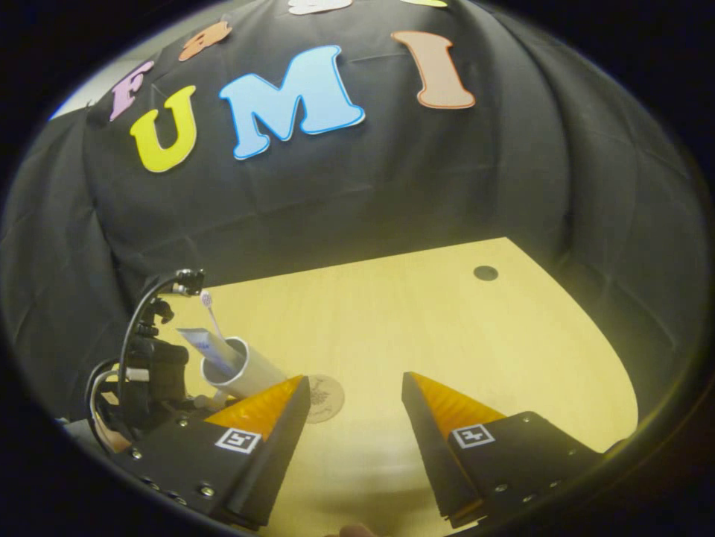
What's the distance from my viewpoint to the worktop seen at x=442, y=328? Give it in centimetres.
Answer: about 36.0 centimetres
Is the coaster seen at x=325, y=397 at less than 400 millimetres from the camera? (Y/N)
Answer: Y
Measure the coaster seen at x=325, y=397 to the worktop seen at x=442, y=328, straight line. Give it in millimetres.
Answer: about 217 millimetres
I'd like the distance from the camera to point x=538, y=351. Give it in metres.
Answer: about 0.261 metres
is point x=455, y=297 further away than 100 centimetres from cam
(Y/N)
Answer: N
